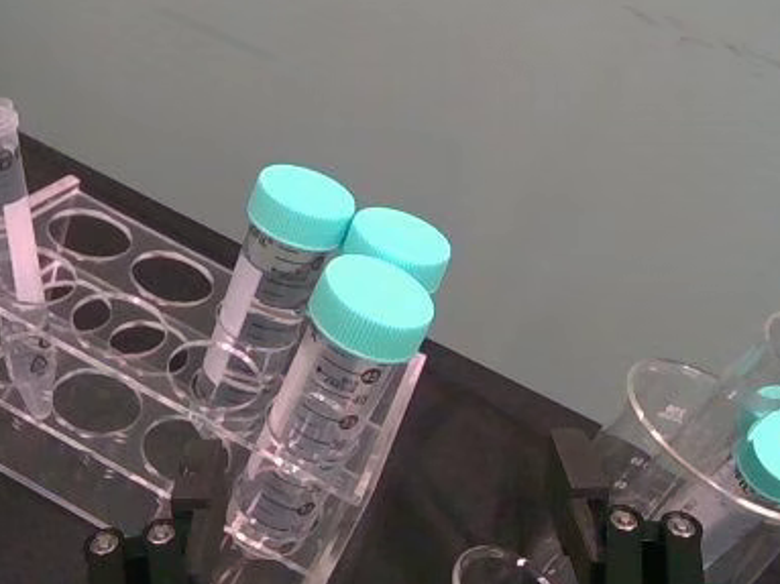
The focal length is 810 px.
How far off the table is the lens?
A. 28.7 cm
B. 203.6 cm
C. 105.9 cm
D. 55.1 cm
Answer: A. 28.7 cm
